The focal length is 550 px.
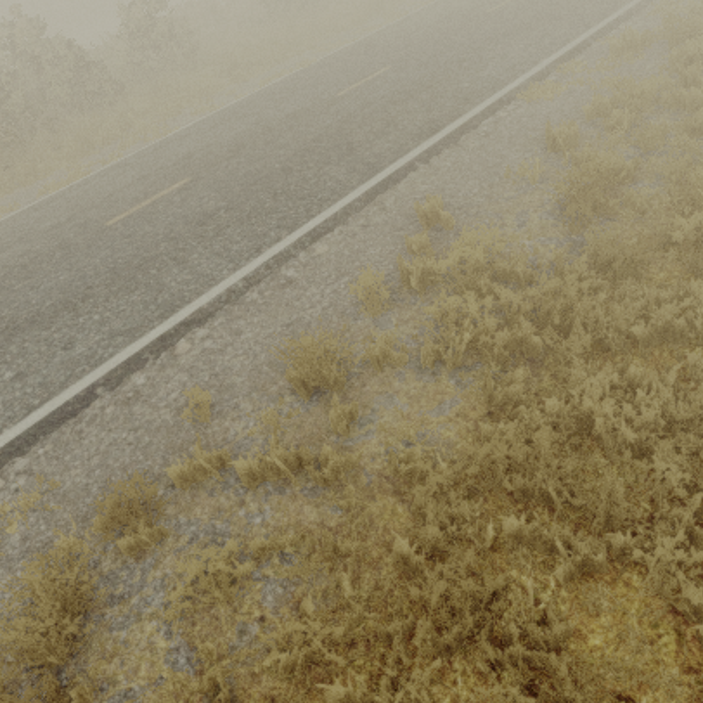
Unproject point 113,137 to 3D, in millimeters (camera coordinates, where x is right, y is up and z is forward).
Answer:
(-6525, 5889, 14520)

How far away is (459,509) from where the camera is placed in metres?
4.21

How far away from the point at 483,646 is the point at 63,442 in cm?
463

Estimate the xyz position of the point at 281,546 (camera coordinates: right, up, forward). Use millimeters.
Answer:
(-539, -1454, 4346)

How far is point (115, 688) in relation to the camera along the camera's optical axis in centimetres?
397

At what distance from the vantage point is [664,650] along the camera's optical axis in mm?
3576

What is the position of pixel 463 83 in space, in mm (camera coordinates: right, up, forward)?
(2230, 5391, 10715)

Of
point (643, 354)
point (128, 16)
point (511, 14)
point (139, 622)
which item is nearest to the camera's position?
point (139, 622)

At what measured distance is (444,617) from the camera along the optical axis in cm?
360

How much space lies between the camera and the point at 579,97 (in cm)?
943

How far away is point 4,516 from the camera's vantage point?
529cm

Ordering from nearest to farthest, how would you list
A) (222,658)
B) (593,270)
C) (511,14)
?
1. (222,658)
2. (593,270)
3. (511,14)

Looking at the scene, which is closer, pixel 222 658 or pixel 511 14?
pixel 222 658

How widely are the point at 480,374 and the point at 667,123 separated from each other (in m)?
5.50

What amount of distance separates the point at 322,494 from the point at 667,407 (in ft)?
9.31

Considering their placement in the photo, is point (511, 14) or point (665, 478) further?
point (511, 14)

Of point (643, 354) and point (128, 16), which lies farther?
point (128, 16)

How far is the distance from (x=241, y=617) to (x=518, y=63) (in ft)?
36.7

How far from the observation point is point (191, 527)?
15.6 ft

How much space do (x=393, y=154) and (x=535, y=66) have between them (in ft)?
13.5

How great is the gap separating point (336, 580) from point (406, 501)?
2.66 feet

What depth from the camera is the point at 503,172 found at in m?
8.08

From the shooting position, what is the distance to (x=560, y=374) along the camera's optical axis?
5.08 meters
